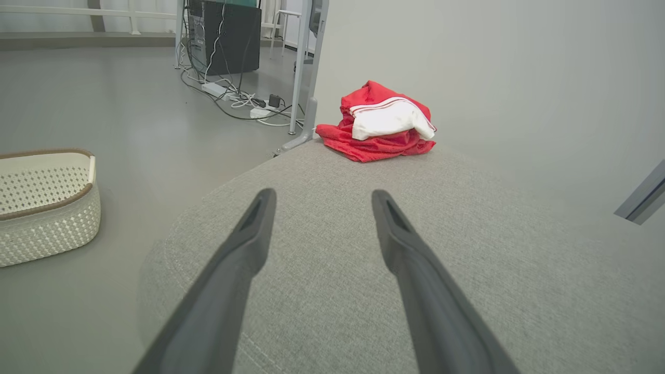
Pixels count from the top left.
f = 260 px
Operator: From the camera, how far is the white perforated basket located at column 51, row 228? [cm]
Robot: 50.2
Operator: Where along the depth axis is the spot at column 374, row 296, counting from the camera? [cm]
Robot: 20.5
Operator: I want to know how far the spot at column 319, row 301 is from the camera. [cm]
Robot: 20.0
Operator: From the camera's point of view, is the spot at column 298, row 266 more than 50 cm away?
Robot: No.
